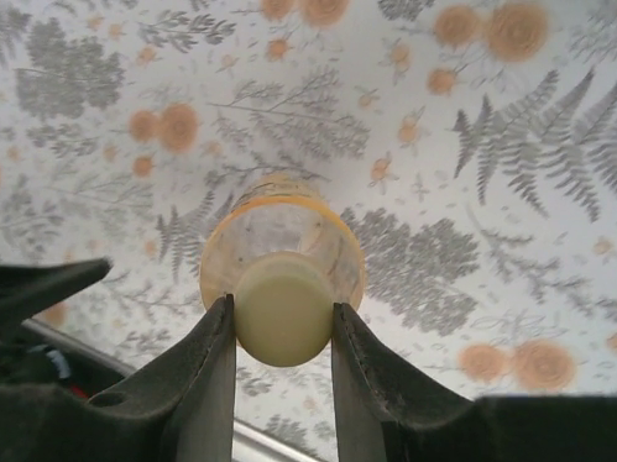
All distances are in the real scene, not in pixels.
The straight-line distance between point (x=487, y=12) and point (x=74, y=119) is 404 mm.
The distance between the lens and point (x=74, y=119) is 504 mm.
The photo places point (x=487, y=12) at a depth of 349 mm.
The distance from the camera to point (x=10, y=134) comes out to 545 mm.
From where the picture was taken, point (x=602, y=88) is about 326 mm away.
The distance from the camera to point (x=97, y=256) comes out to 509 mm.
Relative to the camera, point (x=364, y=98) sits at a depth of 387 mm.
